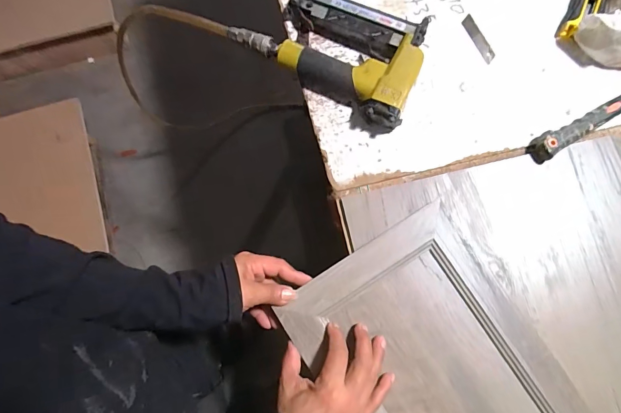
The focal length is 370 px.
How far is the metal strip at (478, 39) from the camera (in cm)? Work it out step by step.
Edges: (464, 17), (492, 61)
Physical span ≈ 7.1 cm
Apparent span = √((492 - 464)² + (61 - 17)²) = 52 px
Distance from the camera = focal length × physical span / apparent span = 370 × 7.1 / 52 = 50.5 cm
